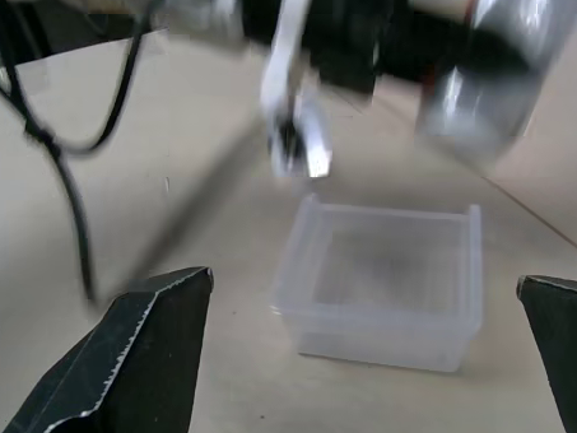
Input: What's the depth to point column 341, row 289? A rough figure will do.
Output: 292 mm
Input: Is it the case that point column 423, row 289 is closer to the camera than point column 299, row 112? (yes/no)
Output: No
Input: What's the depth of point column 170, row 326 in this frame? A rough figure will do.
Output: 79 mm
Input: Range to point column 567, row 391? A rough figure will do.
Output: 81 mm
Input: Can you tell me whether point column 159, row 238 or point column 117, row 313 is closer to the camera?
Output: Point column 117, row 313
